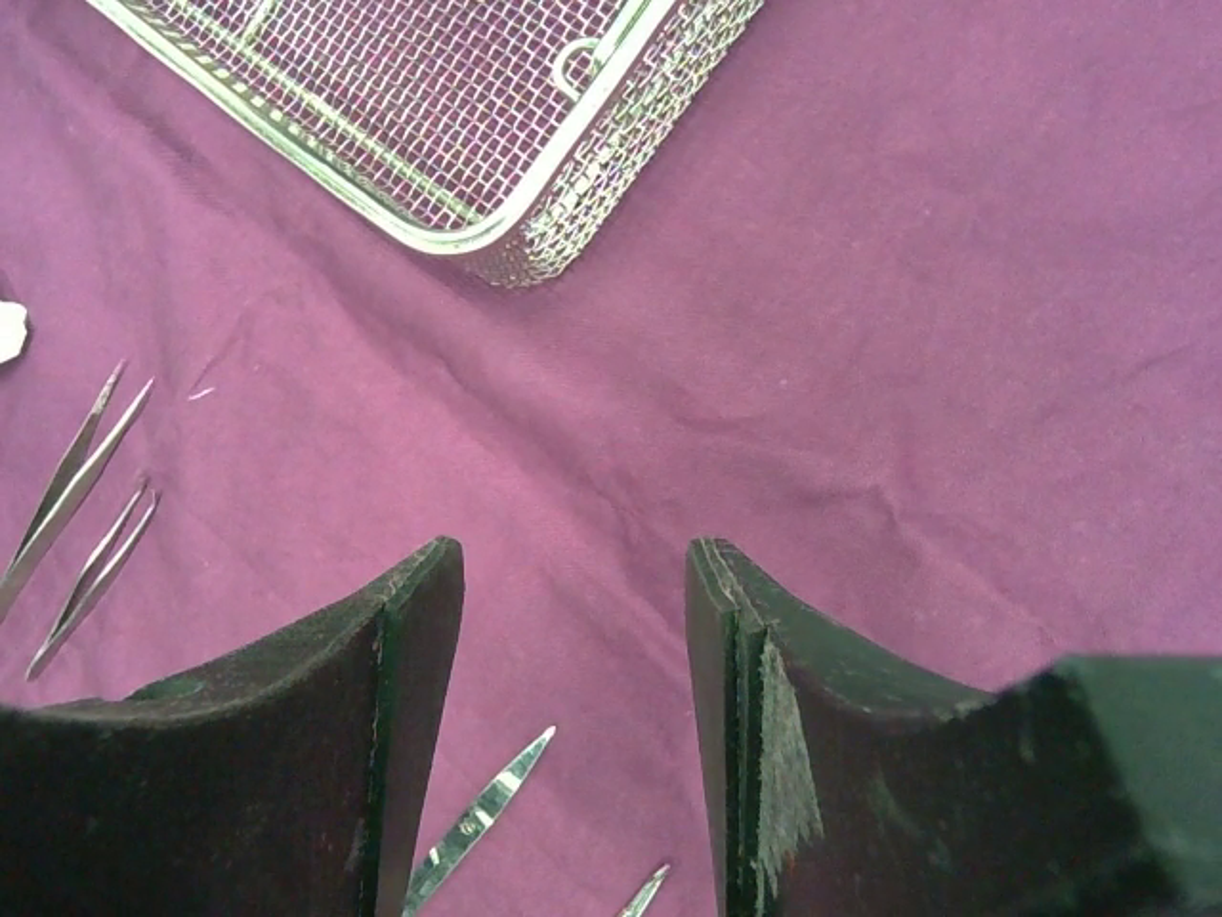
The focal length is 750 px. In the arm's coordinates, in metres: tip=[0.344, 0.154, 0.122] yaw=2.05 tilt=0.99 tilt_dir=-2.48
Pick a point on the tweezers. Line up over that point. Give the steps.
Tweezers: at (83, 467)
Where the gripper would land: (662, 542)
Error right in the picture ≈ -0.242 m
Error up in the picture ≈ 0.030 m
Picture right, in the arm's axes = (cos(yaw), sin(yaw)) = (cos(2.05), sin(2.05)) = (-0.461, 0.887)
Picture up, in the arm's axes = (-sin(yaw), cos(yaw)) = (-0.887, -0.461)
Move = error right × picture right + error up × picture up = -0.242 × (-0.461, 0.887) + 0.030 × (-0.887, -0.461) = (0.085, -0.228) m
Target = tip + move = (0.344, 0.154) + (0.085, -0.228) = (0.429, -0.074) m
Distance to move = √(0.085² + (-0.228)²) = 0.243 m
Lined up before the move (within 0.02 m)? 0.243 ≥ 0.02, so no
